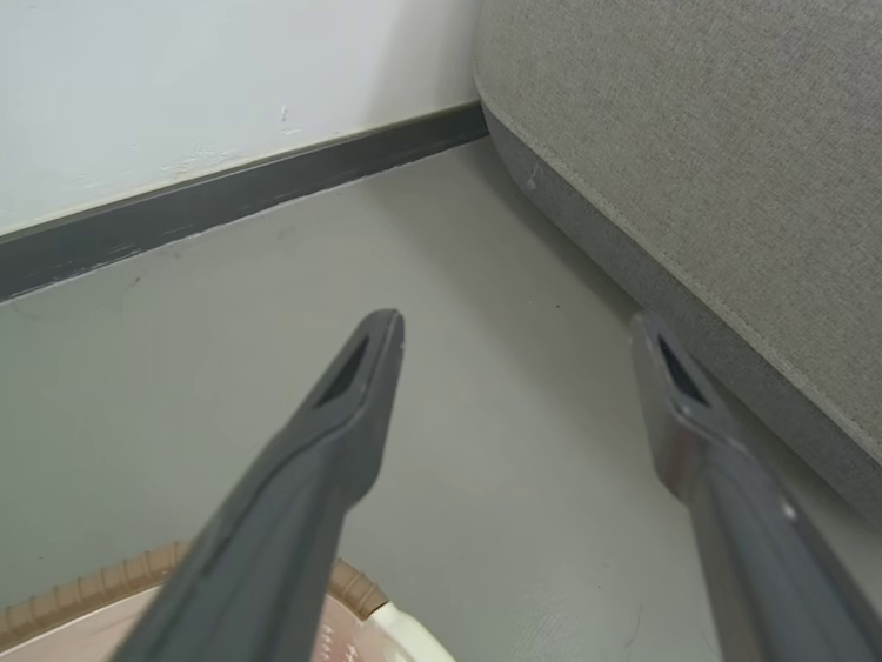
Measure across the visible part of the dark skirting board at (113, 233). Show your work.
True span ≈ 4.2 cm
Endpoints: (104, 204), (122, 259)
Span in pixels = √((122 - 104)² + (259 - 204)²) = 58 px
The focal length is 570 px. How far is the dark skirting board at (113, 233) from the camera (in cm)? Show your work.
Distance = focal length · true span / span in pixels = 570 · 4.2 / 58 = 41.3 cm
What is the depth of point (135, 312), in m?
0.392
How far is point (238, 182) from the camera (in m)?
0.449
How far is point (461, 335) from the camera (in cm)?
45.6
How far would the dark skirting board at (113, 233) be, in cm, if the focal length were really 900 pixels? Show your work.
Distance = focal length · true span / span in pixels = 900 · 4.2 / 58 = 65.2 cm
